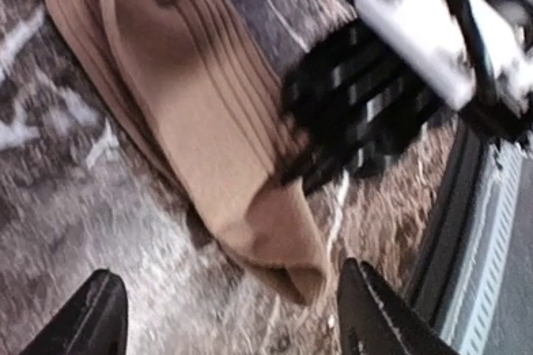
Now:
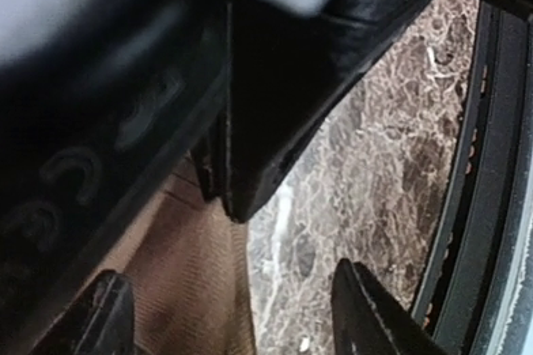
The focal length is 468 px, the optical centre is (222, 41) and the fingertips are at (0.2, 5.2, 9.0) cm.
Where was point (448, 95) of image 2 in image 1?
[425, 196]
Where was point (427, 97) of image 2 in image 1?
[415, 191]
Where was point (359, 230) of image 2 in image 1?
[370, 255]
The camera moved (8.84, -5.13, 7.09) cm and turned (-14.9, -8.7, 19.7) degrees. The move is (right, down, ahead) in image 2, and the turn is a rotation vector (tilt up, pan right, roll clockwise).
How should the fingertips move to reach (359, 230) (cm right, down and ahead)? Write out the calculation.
Match in image 1: (370, 255)
Lens distortion: significant, but it mostly cancels in the depth
With the camera's turn undone = (370, 255) rotated by (14.9, 8.7, -19.7) degrees = (483, 60)
Shift in y = 60 - 230 = -170 px
Pixels from centre = 60 - 41 = 19 px
Depth = (focal length * move down - pixels from centre * move ahead) / shift = (468 * (-5.13) - 19 * 7.09) / (-170) = (-2400.84 - 134.71) / (-170) = -2535.55 / (-170) = 14.9 cm
Right of the camera: about 4.8 cm
Down from the camera: about 6.6 cm
Offset = (right, down, depth) - fingertips = (4.8, 6.6, 14.9) - (0.2, 5.2, 9.0) = (4.6, 1.4, 5.9) cm
Would the fingertips close on that exact spot? no
